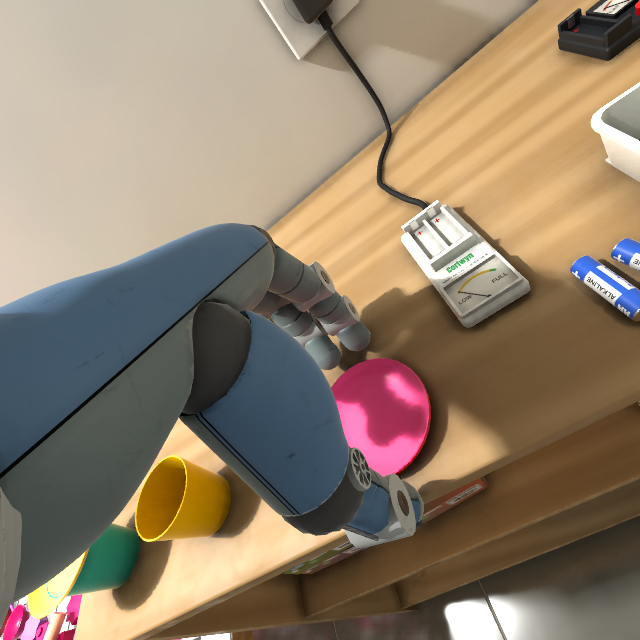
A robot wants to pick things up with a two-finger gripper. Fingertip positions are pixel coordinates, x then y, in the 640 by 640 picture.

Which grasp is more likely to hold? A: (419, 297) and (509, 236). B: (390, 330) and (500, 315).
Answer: A

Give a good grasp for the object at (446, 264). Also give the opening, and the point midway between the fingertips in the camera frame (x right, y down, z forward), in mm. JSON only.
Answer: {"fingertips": [[418, 285], [500, 238]], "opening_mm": 71, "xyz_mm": [113, -47, 299]}

